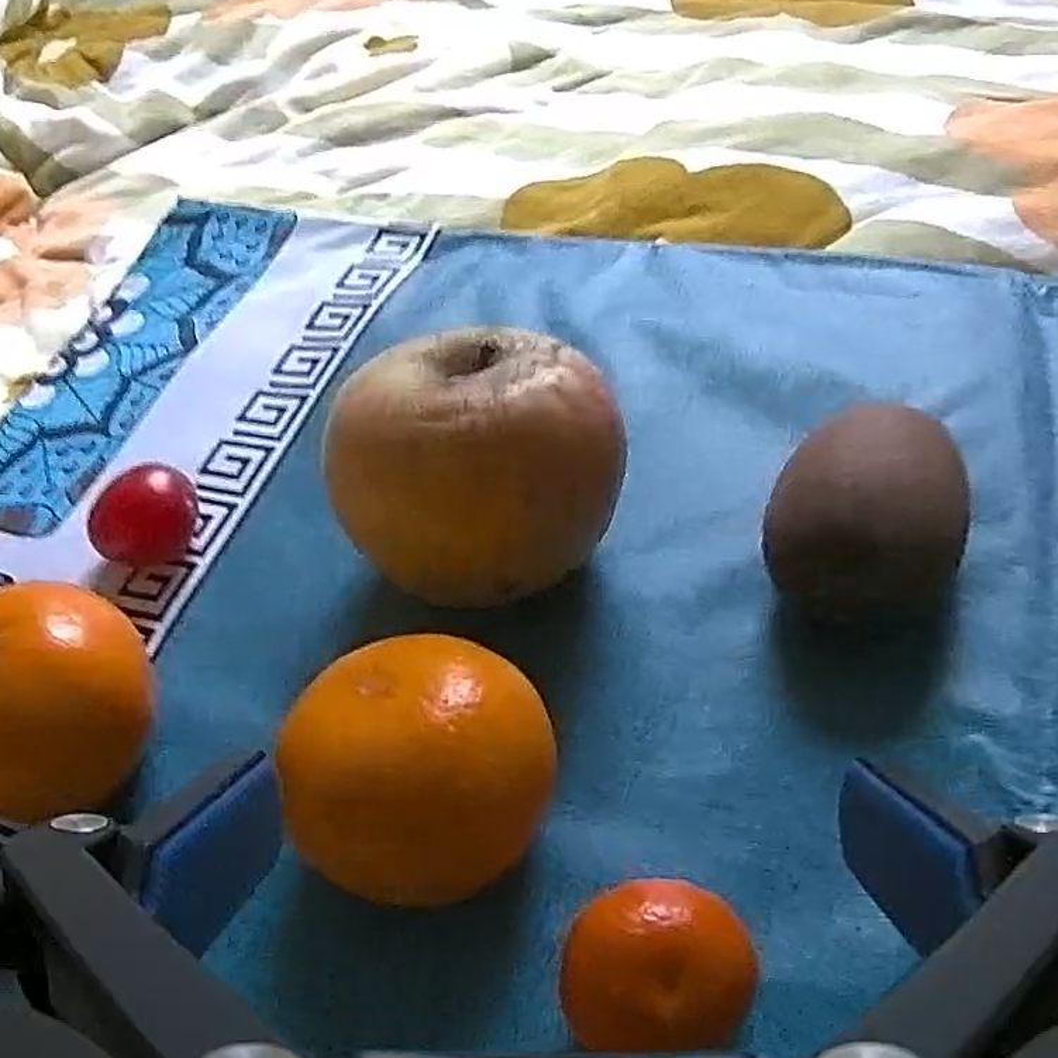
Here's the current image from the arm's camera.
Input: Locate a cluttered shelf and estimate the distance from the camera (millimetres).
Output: This image doesn't seem to have a cluttered shelf in it.
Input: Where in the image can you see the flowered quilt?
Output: column 682, row 62
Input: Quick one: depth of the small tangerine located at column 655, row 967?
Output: About 167 millimeters
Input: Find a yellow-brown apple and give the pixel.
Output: column 472, row 467
